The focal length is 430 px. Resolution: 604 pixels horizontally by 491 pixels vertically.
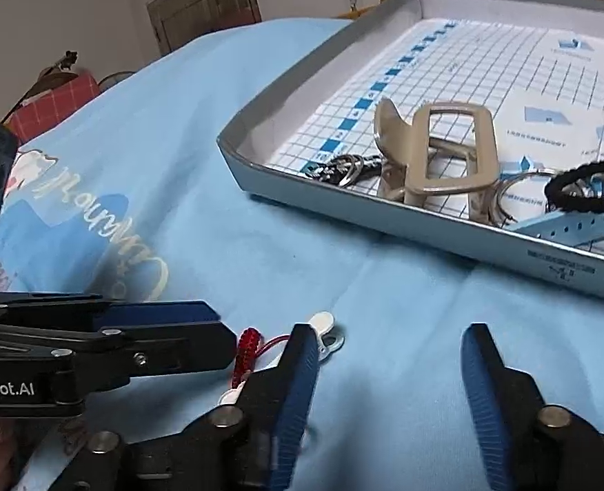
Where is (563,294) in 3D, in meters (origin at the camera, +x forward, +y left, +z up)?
(0.130, -0.092, -0.018)

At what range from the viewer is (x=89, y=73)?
1965 mm

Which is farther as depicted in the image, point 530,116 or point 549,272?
point 530,116

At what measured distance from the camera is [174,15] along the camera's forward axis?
5.988 ft

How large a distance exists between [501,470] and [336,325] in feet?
0.34

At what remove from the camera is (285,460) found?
0.08 meters

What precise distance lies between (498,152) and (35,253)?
294mm

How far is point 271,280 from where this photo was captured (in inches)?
7.69

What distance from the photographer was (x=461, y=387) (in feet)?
0.40

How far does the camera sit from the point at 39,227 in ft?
0.88

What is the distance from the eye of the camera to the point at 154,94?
353 millimetres

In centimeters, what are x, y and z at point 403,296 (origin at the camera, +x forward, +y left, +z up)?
(16.3, -3.9, -2.0)

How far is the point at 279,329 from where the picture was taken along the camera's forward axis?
173 mm

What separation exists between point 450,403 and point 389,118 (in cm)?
11.3

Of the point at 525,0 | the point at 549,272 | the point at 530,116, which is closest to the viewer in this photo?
the point at 549,272

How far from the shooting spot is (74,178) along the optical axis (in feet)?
0.96

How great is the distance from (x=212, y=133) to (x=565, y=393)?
25.8 cm

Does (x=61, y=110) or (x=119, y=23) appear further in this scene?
(x=119, y=23)

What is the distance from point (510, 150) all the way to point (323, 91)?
0.442ft

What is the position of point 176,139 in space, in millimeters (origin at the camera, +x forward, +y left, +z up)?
(289, 91, 73)

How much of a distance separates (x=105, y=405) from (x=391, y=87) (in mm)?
241

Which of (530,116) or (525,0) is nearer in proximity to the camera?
(530,116)

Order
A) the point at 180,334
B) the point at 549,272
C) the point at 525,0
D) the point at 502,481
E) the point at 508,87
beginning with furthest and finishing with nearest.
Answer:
the point at 525,0 → the point at 508,87 → the point at 180,334 → the point at 549,272 → the point at 502,481
